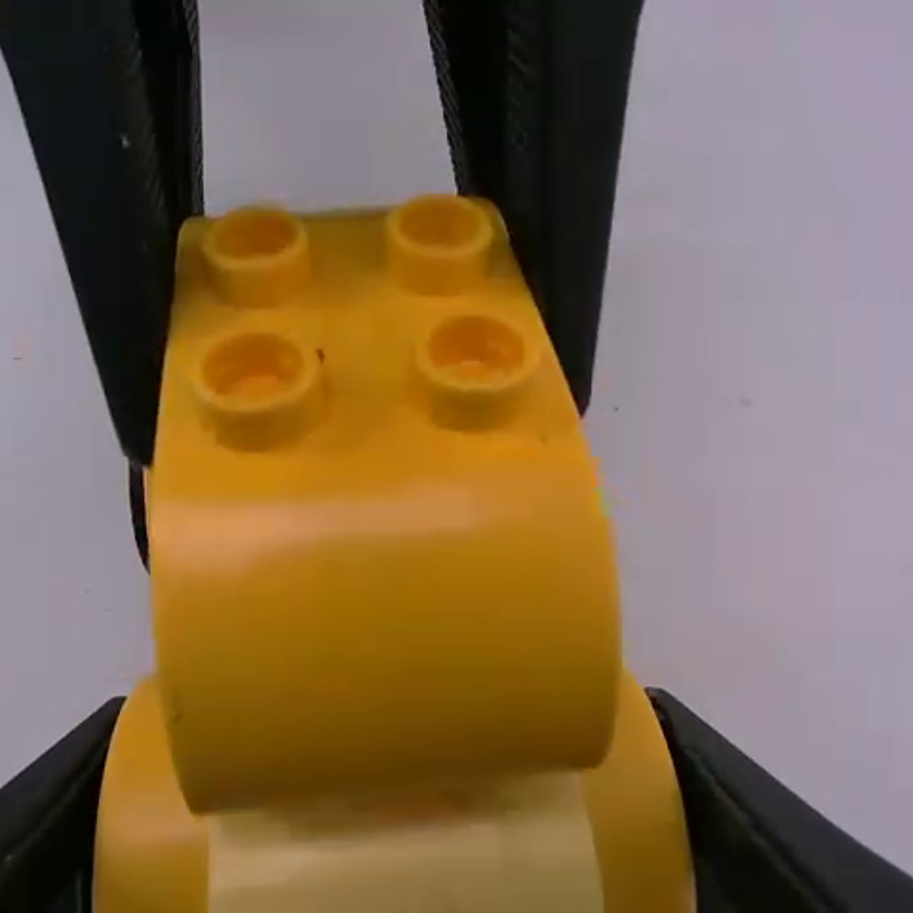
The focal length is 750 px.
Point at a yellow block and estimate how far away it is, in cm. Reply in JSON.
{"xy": [385, 562], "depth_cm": 5.4}
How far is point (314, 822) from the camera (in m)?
0.063
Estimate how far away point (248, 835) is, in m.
0.062
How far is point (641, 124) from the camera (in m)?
0.206
